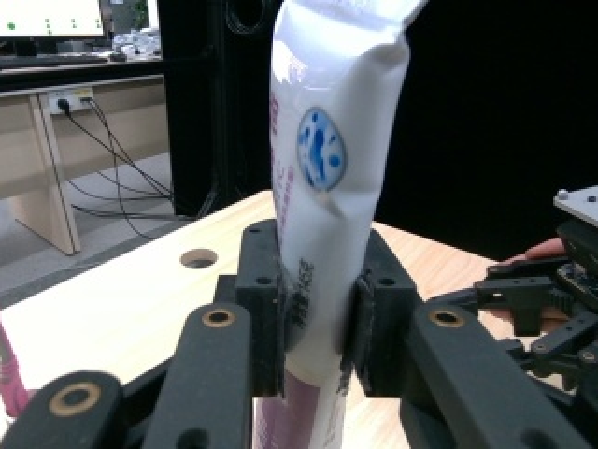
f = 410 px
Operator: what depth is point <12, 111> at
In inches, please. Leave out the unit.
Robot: 51.1
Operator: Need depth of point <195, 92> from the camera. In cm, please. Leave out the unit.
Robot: 141.7
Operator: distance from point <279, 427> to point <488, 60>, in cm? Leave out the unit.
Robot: 102.4
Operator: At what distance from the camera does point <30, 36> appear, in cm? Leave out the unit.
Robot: 150.9
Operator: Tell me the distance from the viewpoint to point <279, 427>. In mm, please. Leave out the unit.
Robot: 96
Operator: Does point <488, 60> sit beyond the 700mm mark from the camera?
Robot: yes
